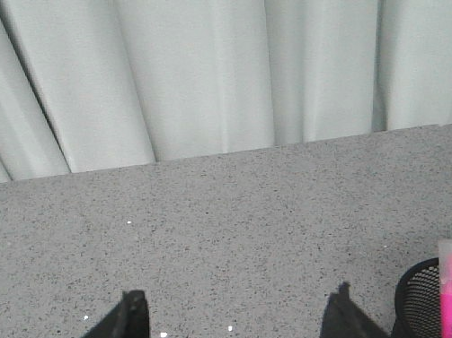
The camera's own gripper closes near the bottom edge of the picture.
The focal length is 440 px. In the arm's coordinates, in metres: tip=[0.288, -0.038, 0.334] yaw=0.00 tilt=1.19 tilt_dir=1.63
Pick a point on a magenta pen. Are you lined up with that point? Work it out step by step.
Magenta pen: at (451, 248)
Spot straight below the gripper: below the picture
Offset right in the picture ~ 0.123 m
Offset up in the picture ~ 0.124 m
Picture right, in the arm's axes = (cos(yaw), sin(yaw)) = (cos(0.00), sin(0.00)) = (1.000, 0.000)
Picture up, in the arm's axes = (-sin(yaw), cos(yaw)) = (0.000, 1.000)
Move = offset right * picture right + offset up * picture up = 0.123 * (1.000, 0.000) + 0.124 * (0.000, 1.000) = (0.123, 0.124) m
Target = tip + move = (0.288, -0.038) + (0.123, 0.124) = (0.411, 0.086) m
Length of the move = sqrt(0.123**2 + 0.124**2) = 0.175 m
Lined up (within 0.02 m)? 0.175 >= 0.02, so no
